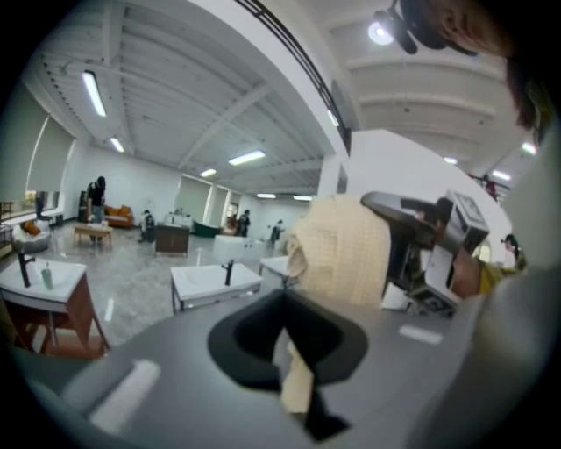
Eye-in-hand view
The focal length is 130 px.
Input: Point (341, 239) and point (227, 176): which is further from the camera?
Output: point (227, 176)
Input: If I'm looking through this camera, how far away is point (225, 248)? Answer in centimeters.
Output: 310 centimeters
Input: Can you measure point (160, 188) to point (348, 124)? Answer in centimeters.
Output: 652 centimeters
